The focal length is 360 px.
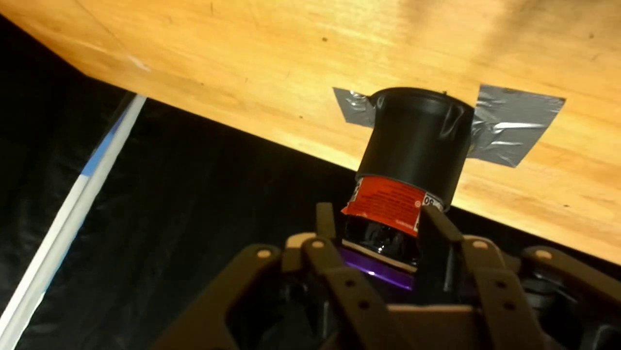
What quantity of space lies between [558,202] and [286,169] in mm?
530

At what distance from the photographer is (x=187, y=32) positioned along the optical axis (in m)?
0.33

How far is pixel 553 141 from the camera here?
0.26 m

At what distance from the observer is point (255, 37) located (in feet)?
0.95

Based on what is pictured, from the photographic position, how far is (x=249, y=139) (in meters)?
0.83

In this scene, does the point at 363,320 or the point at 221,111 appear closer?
the point at 363,320

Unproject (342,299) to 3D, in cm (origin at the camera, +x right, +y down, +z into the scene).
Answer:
(0.7, 3.1, 9.0)

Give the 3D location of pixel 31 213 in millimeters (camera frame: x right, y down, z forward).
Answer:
(-589, 76, 746)

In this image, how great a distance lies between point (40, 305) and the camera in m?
0.78

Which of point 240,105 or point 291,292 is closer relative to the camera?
point 291,292

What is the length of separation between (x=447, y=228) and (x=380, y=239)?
0.13m

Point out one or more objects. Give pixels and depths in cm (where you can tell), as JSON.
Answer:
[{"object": "black holder", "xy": [415, 141], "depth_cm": 27.0}, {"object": "rubber band", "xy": [380, 255]}]

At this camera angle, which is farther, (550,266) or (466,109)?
(466,109)

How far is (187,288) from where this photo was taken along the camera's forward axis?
76.3 cm

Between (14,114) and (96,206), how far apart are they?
25.2cm

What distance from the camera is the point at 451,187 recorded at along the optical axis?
282 millimetres

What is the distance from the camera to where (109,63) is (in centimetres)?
54.1

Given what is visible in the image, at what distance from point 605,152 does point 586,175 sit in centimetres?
4.8
